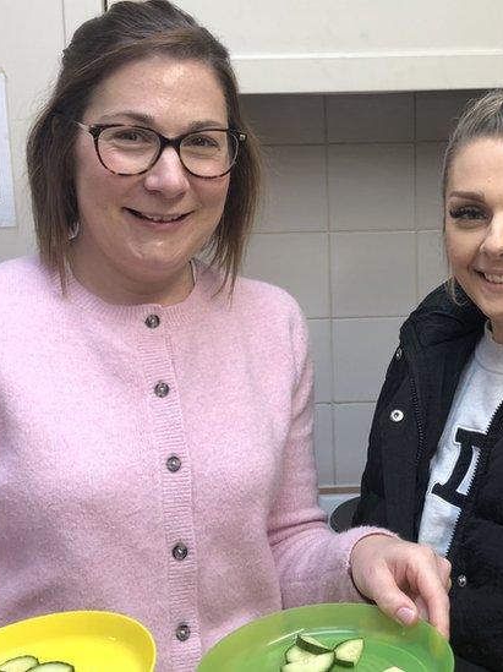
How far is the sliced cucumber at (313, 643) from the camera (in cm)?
77.5
